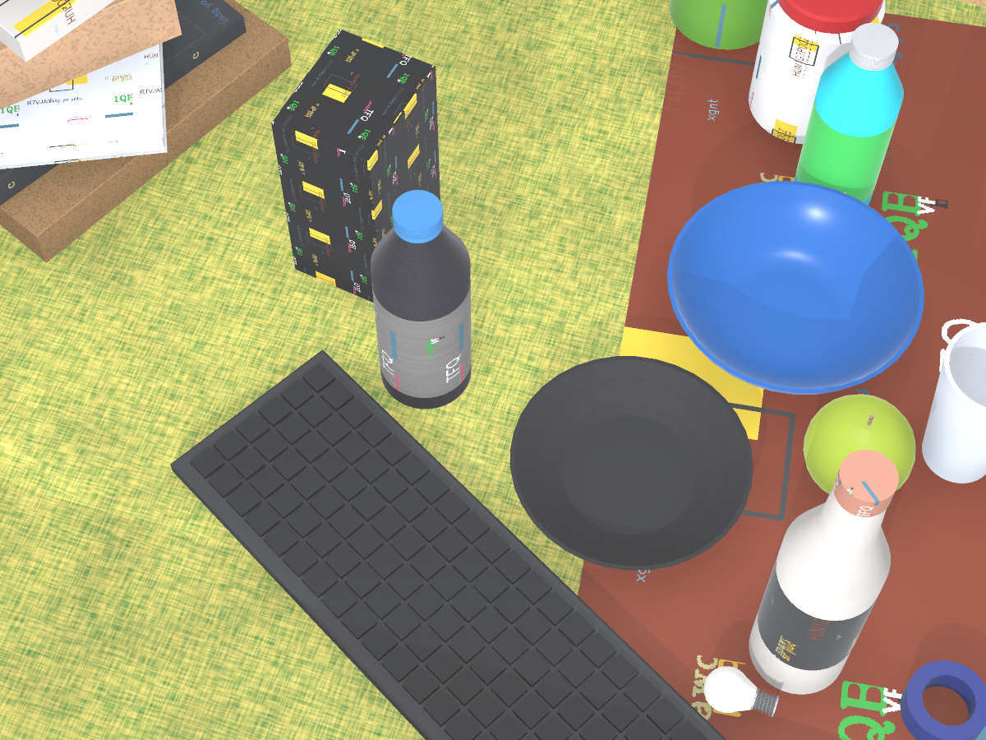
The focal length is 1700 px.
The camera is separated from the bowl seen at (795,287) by 1196mm.
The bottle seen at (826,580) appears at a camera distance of 917mm.
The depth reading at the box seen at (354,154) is 1054mm.
